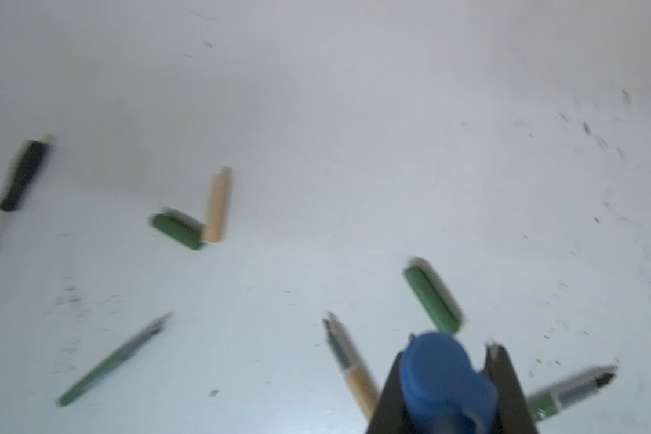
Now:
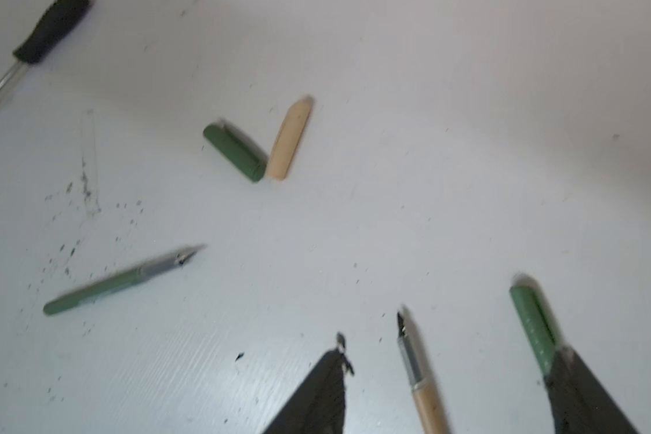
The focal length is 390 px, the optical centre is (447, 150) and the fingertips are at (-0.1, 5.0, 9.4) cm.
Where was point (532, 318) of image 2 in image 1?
[424, 290]
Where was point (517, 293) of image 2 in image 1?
[409, 273]
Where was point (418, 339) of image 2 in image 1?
[344, 334]
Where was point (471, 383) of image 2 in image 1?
[389, 357]
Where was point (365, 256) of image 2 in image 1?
[292, 282]
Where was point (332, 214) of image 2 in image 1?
[261, 256]
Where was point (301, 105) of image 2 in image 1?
[221, 176]
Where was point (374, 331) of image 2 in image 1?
[310, 339]
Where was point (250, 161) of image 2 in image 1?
[190, 233]
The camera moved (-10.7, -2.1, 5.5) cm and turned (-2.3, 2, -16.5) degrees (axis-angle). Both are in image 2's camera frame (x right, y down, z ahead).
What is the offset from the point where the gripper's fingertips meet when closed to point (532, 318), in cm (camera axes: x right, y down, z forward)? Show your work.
Match in image 1: (424, 290)
Lens distortion: small
Corrected for the turn = (424, 290) rotated by (2.3, -2, 16.5) degrees = (375, 259)
Disparity in x = 375 - 532 = -157 px
Pixels from centre = 375 - 447 = -72 px
Depth = (focal length × move right - pixels from centre × move ahead) / disparity = (390 × (-10.7) - (-72) × 5.5) / (-157) = (-4173 - (-396)) / (-157) = -3777 / (-157) = 24.1 cm
Right of the camera ≈ 5.2 cm
Down from the camera ≈ 9.7 cm
Offset = (right, down, depth) - fingertips = (5.2, 9.7, 24.1) - (-0.1, 5.0, 9.4) = (5.3, 4.7, 14.7) cm
Is that point where the fingertips would close? no
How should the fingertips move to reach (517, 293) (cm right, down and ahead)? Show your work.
Match in image 1: (409, 273)
Lens distortion: small
Corrected for the turn = (409, 273) rotated by (2.3, -2, 16.5) degrees = (365, 239)
Disparity in x = 365 - 517 = -152 px
Pixels from centre = 365 - 447 = -82 px
Depth = (focal length × move right - pixels from centre × move ahead) / disparity = (390 × (-10.7) - (-82) × 5.5) / (-152) = (-4173 - (-451)) / (-152) = -3722 / (-152) = 24.5 cm
Right of the camera ≈ 4.4 cm
Down from the camera ≈ 8.4 cm
Offset = (right, down, depth) - fingertips = (4.4, 8.4, 24.5) - (-0.1, 5.0, 9.4) = (4.5, 3.4, 15.1) cm
Is that point where the fingertips would close? no
